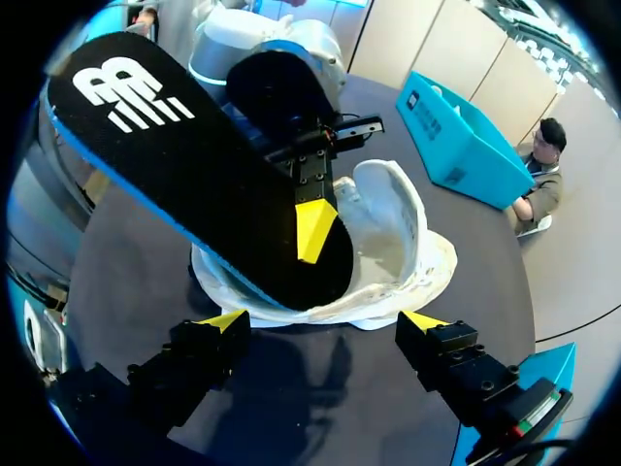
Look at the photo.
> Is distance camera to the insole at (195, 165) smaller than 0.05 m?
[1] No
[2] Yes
[1]
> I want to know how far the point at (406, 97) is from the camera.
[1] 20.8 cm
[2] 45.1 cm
[2]
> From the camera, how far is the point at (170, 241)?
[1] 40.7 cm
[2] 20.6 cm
[2]
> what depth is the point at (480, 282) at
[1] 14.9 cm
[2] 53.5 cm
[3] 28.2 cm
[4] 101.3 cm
[3]
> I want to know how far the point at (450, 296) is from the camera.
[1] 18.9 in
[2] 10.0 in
[2]
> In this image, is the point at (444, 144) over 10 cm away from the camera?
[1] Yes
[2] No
[1]
